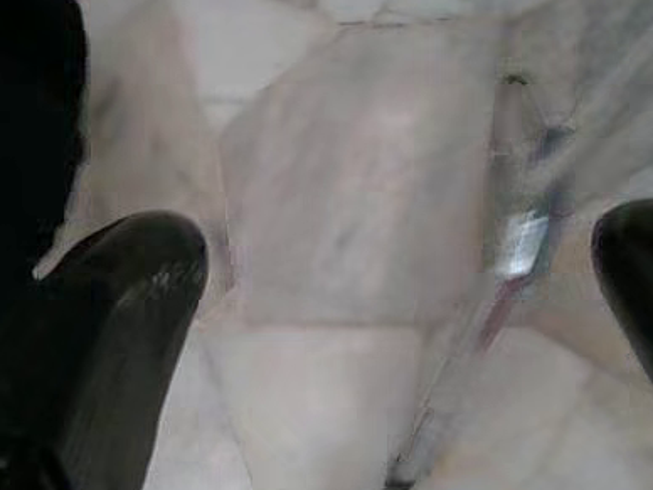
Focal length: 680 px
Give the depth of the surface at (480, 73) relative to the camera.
73.0 centimeters
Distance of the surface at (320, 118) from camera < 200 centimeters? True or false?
True
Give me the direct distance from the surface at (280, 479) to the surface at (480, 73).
46.2 centimeters
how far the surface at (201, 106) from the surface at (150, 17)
12.6 centimeters
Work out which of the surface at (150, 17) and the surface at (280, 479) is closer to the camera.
The surface at (280, 479)
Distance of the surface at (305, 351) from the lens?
68.2 centimeters
